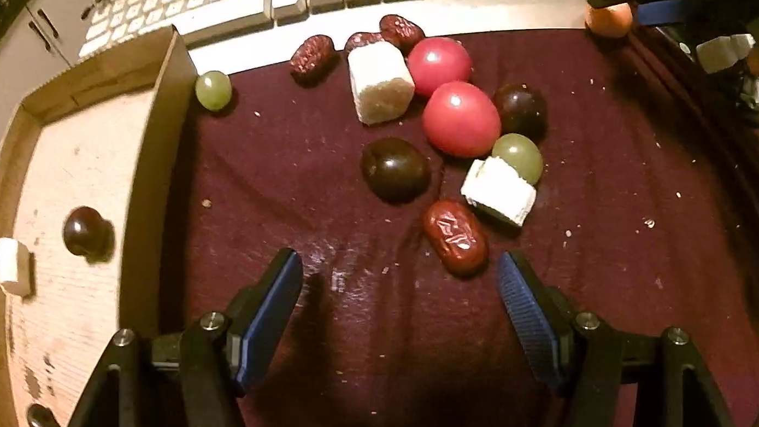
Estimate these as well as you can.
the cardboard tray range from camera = 14.9cm
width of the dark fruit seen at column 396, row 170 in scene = 2.5cm
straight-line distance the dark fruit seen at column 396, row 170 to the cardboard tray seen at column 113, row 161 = 17.3cm
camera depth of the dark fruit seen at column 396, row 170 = 13.1cm
